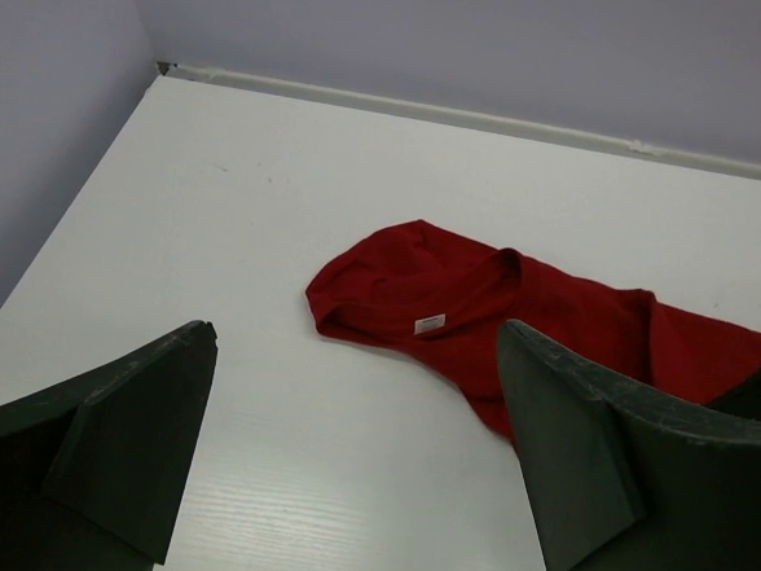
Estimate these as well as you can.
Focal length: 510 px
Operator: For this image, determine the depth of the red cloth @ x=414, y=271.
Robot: 45.4 cm.
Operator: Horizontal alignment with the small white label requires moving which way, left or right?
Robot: Right.
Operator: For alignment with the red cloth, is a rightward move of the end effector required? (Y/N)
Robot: Y.
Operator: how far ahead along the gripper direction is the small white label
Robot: 15.0 cm.
